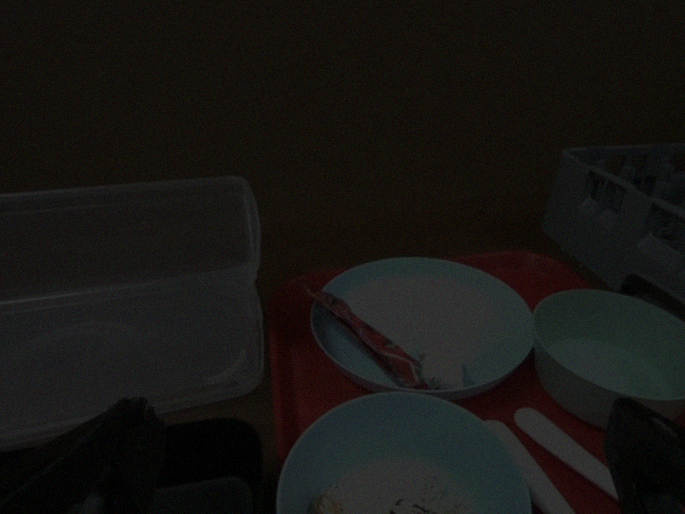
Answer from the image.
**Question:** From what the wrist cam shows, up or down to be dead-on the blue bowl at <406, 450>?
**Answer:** Down

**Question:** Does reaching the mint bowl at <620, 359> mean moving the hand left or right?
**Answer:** Right

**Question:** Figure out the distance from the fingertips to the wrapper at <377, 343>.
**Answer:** Approximately 0.273 m

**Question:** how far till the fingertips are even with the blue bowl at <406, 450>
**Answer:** Approximately 0.118 m

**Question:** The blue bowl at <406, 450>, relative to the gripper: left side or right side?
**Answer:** Right

